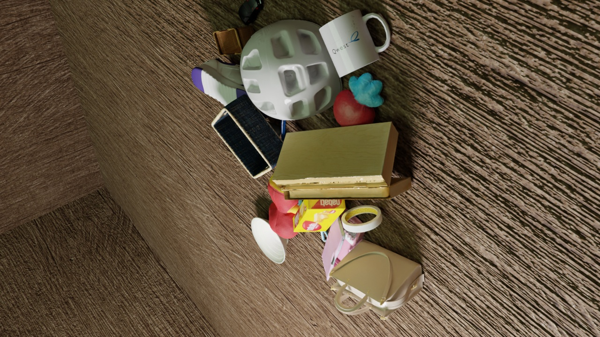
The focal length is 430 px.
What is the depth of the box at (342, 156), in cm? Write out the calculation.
Edges: (272, 174), (393, 161)
Physical size: about 25.5 cm
Size in the image = sqrt((393 - 272)^2 + (174 - 161)^2) = 122 px
Depth = focal length * physical size / size in the image = 430 * 25.5 / 122 = 89.9 cm
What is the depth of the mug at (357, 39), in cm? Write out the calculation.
Edges: (328, 52), (388, 24)
Physical size: about 12.3 cm
Size in the image = sqrt((388 - 328)^2 + (52 - 24)^2) = 66 px
Depth = focal length * physical size / size in the image = 430 * 12.3 / 66 = 80.1 cm
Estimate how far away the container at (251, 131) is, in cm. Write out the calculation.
Edges: (225, 105), (273, 168)
Physical size: about 20.0 cm
Size in the image = sqrt((273 - 225)^2 + (168 - 105)^2) = 79 px
Depth = focal length * physical size / size in the image = 430 * 20.0 / 79 = 108.9 cm
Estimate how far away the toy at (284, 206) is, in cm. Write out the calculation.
Edges: (270, 180), (291, 238)
Physical size: about 18.2 cm
Size in the image = sqrt((291 - 270)^2 + (238 - 180)^2) = 62 px
Depth = focal length * physical size / size in the image = 430 * 18.2 / 62 = 126.2 cm
